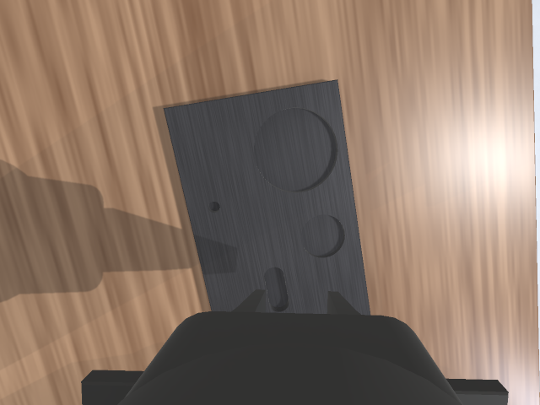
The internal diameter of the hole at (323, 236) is 2.6 cm.
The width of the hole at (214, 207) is 0.6 cm.
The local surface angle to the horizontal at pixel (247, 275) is 0°.
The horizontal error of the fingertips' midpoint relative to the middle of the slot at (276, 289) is 1.7 cm.
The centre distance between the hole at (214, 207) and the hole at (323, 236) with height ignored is 6.3 cm.
